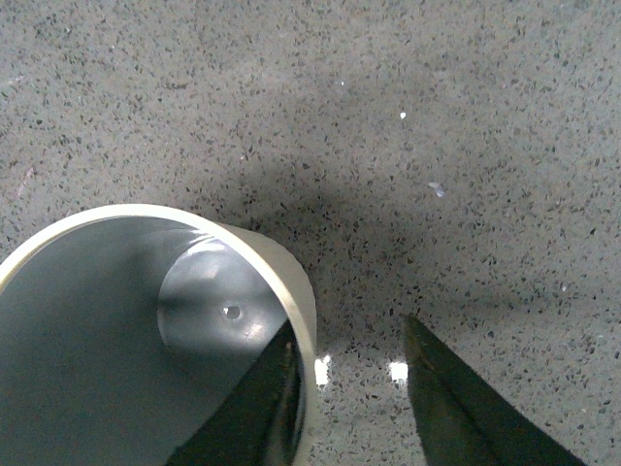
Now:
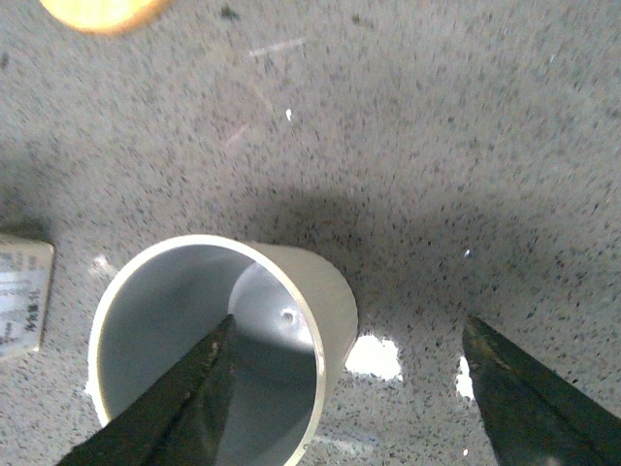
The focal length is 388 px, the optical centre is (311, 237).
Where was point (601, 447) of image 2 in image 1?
on the gripper
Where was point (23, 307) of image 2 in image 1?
out of view
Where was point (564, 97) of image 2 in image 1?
[127, 80]
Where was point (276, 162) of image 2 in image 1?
out of view
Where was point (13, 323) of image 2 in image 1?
out of view
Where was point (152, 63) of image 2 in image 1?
out of view
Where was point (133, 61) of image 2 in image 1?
out of view
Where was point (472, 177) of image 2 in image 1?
[65, 173]
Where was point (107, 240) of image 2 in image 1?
out of view
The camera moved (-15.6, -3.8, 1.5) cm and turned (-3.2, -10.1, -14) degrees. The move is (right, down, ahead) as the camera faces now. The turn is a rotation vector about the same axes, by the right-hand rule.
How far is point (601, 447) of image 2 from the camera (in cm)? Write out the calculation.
Match in image 1: it moves with the camera, so can't triangulate
Estimated depth ≈ 5.9 cm
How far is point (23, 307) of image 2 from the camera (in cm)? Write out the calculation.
Match in image 1: out of view, so can't triangulate
Estimated depth ≈ 23.5 cm
